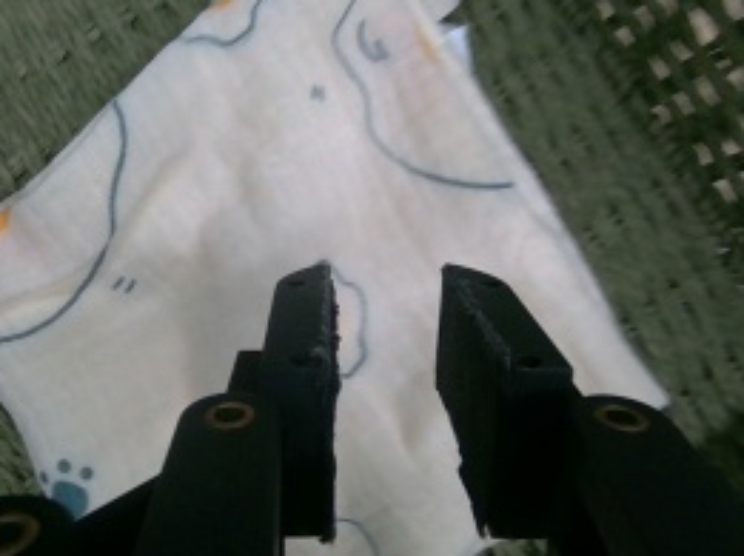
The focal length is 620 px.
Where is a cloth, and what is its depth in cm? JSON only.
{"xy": [300, 143], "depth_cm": 15.9}
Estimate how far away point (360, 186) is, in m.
0.164
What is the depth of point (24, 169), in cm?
17.2
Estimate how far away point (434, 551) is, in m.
0.162
